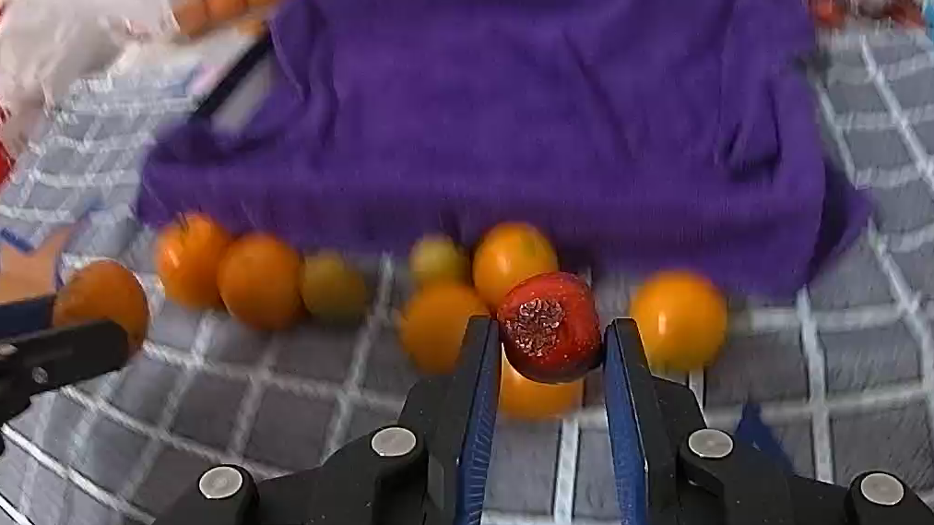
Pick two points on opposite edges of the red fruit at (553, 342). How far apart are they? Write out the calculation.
Physical size ~ 2.3 cm
Endpoints: (536, 275), (564, 382)
Size in pixels = sqrt((564 - 536)**2 + (382 - 275)**2) = 111 px
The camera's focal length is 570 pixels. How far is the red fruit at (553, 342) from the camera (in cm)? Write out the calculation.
Depth = focal length * physical size / size in pixels = 570 * 2.3 / 111 = 11.8 cm
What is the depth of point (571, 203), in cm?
19.6
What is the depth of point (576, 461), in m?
0.157
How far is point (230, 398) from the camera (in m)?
0.178
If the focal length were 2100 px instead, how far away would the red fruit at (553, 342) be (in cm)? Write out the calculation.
Depth = focal length * physical size / size in pixels = 2100 * 2.3 / 111 = 43.5 cm
